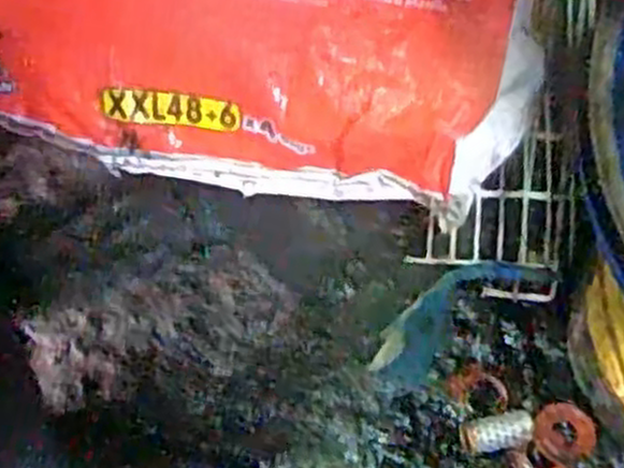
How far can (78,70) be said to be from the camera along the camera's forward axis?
23.53 inches

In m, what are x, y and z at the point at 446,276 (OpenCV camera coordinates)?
(0.115, 0.037, 0.751)

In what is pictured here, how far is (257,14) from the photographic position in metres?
0.582

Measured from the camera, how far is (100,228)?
768 mm

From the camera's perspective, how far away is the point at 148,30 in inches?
23.24

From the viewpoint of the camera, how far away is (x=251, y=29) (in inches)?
23.03

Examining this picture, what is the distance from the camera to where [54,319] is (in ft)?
2.384

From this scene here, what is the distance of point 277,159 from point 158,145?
0.089 meters

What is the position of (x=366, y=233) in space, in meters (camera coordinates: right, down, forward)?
(0.048, 0.000, 0.772)

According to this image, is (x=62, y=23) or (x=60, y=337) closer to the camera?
(x=62, y=23)

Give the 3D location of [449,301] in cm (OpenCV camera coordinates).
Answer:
(11.8, 5.8, 74.6)

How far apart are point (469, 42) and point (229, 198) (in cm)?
28.7

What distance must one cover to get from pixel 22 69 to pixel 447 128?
0.986 ft

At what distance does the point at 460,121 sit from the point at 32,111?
31.6 cm

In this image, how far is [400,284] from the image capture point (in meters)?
0.754

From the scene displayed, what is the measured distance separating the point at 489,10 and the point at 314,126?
137mm

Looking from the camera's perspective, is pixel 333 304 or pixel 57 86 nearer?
pixel 57 86

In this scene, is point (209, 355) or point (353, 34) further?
point (209, 355)

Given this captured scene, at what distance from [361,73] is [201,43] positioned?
0.111 meters

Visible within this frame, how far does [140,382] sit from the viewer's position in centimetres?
71.6

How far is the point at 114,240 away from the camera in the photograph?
0.764 m
